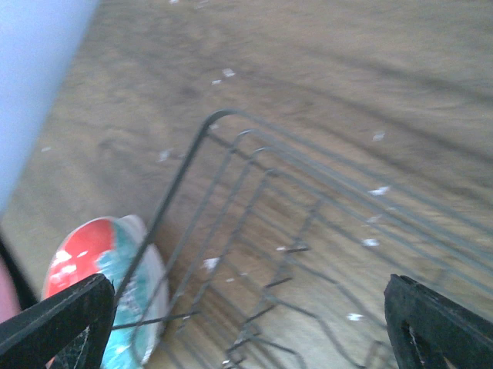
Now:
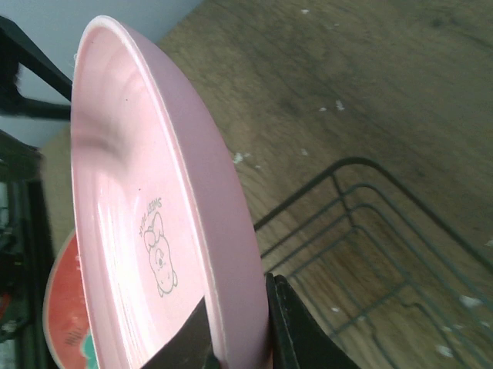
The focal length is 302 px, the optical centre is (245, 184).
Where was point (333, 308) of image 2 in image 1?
[279, 248]
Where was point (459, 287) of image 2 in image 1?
[366, 185]
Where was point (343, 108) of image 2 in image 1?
[233, 74]
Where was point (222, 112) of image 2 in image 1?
[137, 121]
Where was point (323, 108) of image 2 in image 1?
[218, 81]
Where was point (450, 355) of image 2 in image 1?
[375, 244]
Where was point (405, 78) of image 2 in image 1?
[272, 26]
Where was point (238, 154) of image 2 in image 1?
[163, 152]
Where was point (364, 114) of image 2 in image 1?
[250, 72]
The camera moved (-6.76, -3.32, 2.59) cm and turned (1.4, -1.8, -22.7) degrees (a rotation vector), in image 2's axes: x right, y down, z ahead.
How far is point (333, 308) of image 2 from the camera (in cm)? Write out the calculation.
Same point in image 1: (279, 248)
Lens distortion: small
Corrected for the turn = (279, 248) rotated by (-1.4, 1.8, 22.7) degrees = (260, 266)
Shift in x = 260 − 333 = -73 px
Pixels from centre = 260 − 245 = 15 px
Depth = (focal length × move right − pixels from centre × move ahead) / shift = (302 × (-6.76) − 15 × 2.59) / (-73) = (-2041.52 − 38.85) / (-73) = -2080.37 / (-73) = 28.5 cm
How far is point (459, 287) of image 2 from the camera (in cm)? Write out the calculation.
Same point in image 1: (366, 185)
Lens distortion: small
Corrected for the turn = (366, 185) rotated by (-1.4, 1.8, 22.7) degrees = (366, 241)
Shift in x = 366 − 459 = -93 px
Pixels from centre = 366 − 245 = 121 px
Depth = (focal length × move right − pixels from centre × move ahead) / shift = (302 × (-6.76) − 121 × 2.59) / (-93) = (-2041.52 − 313.39) / (-93) = -2354.91 / (-93) = 25.3 cm
